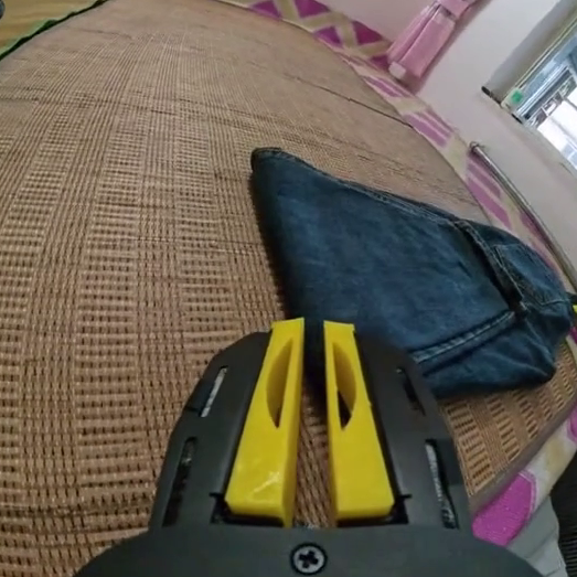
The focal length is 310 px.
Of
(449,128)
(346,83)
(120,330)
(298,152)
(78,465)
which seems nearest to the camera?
(78,465)

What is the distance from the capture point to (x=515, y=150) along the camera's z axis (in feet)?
4.64

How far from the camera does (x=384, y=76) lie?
6.190ft

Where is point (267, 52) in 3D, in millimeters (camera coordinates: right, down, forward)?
(-90, -821, 919)

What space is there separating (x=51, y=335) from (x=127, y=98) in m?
0.41

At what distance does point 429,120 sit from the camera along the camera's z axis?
1.50 meters

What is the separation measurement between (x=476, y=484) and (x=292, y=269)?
315 millimetres

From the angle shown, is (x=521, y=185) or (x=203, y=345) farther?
(x=521, y=185)

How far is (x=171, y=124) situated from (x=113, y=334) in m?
0.34

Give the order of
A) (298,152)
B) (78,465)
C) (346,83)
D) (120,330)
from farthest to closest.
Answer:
(346,83)
(298,152)
(120,330)
(78,465)

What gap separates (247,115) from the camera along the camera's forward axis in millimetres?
531

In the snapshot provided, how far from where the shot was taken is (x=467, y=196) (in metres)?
0.83

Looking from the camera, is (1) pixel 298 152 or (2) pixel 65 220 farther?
(1) pixel 298 152

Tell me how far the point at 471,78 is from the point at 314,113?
1.78 meters

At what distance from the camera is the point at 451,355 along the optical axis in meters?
0.32

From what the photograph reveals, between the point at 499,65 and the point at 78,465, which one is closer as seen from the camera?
the point at 78,465

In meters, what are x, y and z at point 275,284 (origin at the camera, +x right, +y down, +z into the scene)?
(-0.014, -0.005, 0.323)

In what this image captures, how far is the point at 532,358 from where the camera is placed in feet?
1.32

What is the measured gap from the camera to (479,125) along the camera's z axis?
1609 millimetres

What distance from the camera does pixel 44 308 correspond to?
211mm

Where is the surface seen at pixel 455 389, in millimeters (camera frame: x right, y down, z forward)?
(190, 114, 310)

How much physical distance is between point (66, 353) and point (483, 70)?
2.45 metres

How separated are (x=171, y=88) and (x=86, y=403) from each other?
0.54 metres
